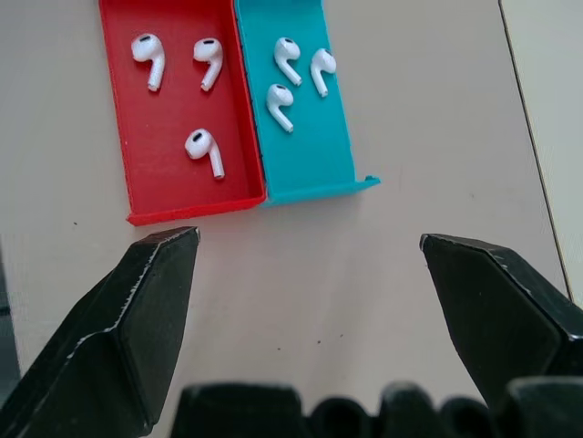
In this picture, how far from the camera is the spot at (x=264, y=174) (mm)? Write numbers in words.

one hundred ninety-six millimetres

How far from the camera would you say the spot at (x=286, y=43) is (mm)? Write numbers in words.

two hundred twenty-eight millimetres

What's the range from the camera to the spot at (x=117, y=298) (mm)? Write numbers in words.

sixty-two millimetres

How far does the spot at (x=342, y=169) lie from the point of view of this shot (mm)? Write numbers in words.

two hundred thirty-nine millimetres

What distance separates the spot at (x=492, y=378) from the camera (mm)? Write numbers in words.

seventy-four millimetres

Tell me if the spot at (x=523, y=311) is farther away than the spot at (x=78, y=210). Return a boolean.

false

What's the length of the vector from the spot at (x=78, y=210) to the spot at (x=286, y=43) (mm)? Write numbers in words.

one hundred fifty-nine millimetres

